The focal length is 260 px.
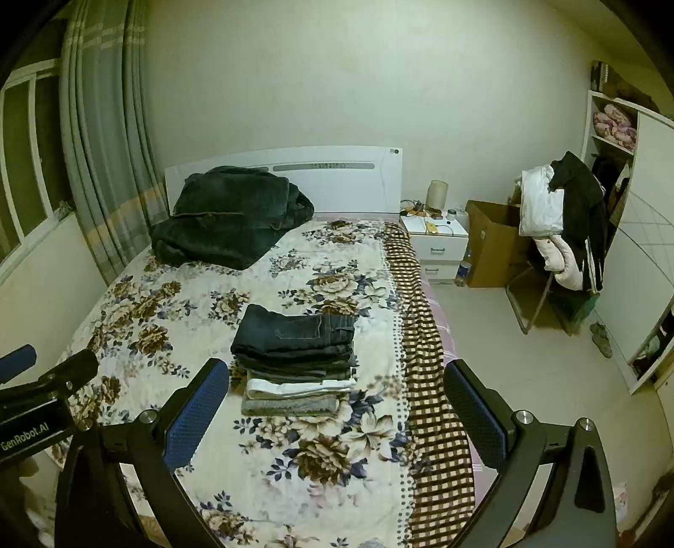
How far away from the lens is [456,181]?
5.388ft

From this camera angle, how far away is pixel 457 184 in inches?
65.28

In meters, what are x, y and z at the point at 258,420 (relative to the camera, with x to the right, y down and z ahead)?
(-0.210, 0.369, 0.621)

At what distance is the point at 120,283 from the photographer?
42.15 inches

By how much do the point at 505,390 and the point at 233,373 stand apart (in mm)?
1350

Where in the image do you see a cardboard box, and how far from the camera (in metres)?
(488,245), 1.528 metres

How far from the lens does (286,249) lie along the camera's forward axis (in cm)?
131.6

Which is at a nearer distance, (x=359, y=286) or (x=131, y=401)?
(x=131, y=401)

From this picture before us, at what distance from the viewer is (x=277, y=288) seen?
1.072 meters

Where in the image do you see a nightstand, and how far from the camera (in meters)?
[433,240], 1.547 meters

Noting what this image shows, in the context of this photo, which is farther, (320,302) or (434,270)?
(434,270)

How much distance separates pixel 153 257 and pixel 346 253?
3.721 ft

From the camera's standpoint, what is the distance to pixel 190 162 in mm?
1513

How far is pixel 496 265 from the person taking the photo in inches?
63.96

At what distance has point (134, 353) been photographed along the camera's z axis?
2.460 feet

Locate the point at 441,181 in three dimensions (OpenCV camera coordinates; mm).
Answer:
(762, -741, 1624)

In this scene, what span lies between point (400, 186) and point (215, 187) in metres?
1.190

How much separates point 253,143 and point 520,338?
2218 mm

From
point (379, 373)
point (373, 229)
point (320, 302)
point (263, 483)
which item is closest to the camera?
point (263, 483)
